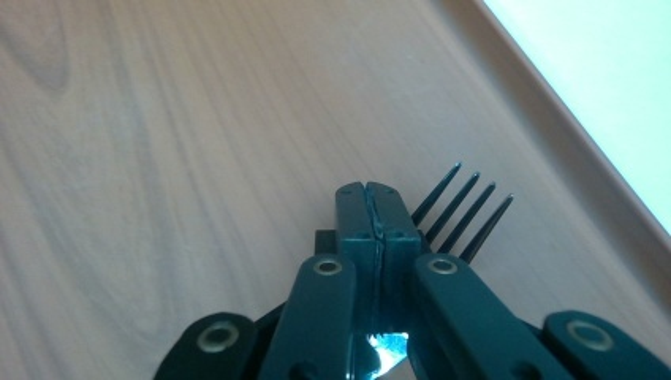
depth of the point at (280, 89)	12.9 cm.
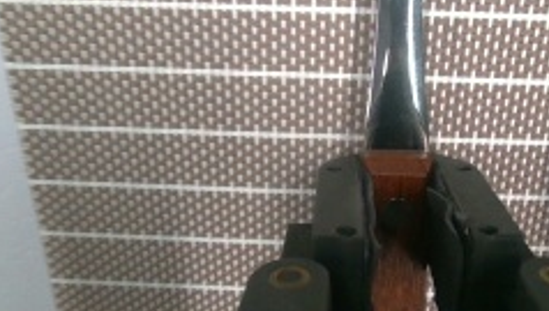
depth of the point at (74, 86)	11.1 cm.
